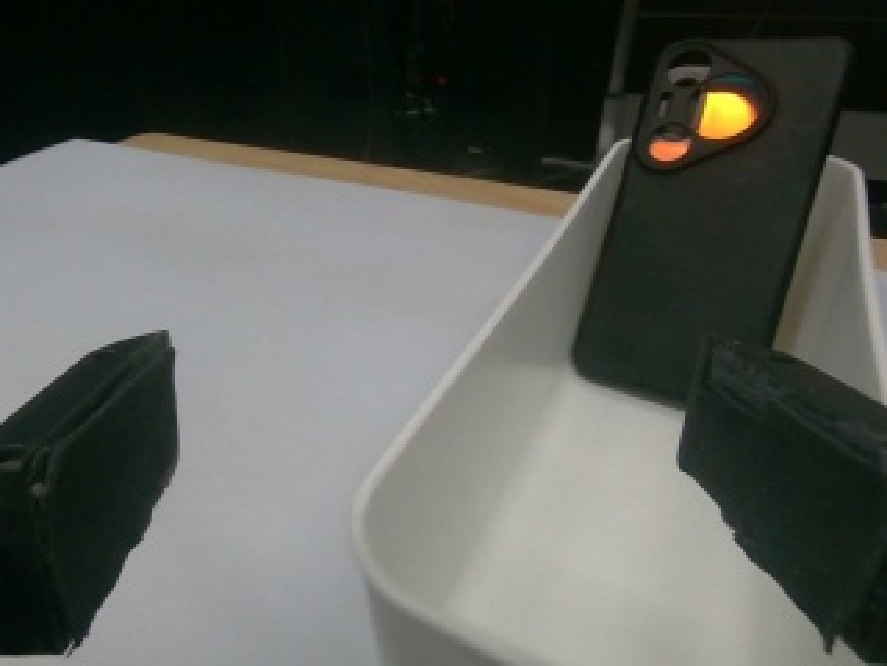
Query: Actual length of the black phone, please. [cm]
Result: 16 centimetres
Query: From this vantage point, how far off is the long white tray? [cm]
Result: 17 centimetres
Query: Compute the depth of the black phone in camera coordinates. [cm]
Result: 26 centimetres
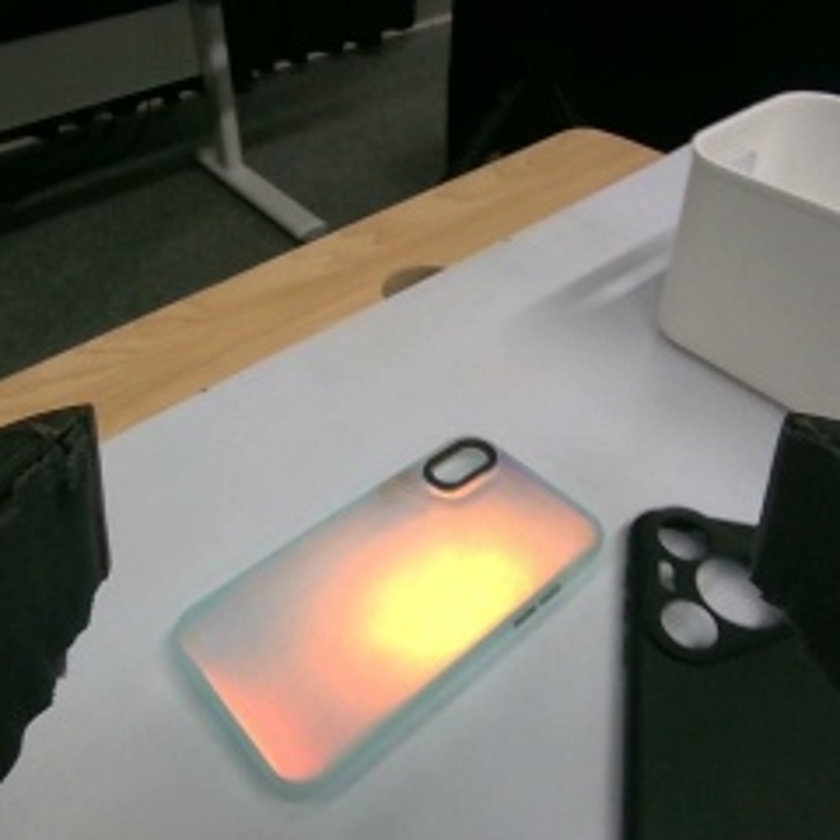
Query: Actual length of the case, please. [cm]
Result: 14 centimetres
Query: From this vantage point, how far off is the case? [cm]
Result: 26 centimetres
